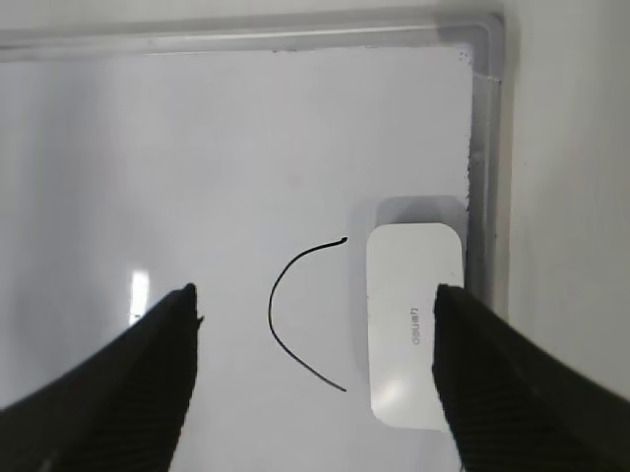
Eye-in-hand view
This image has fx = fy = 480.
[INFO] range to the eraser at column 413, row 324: 0.312 metres
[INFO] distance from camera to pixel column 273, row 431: 0.357 metres
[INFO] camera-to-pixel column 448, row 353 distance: 0.110 metres
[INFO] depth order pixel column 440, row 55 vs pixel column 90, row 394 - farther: pixel column 440, row 55
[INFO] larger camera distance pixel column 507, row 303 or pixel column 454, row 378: pixel column 507, row 303
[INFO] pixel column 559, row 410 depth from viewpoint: 0.070 metres
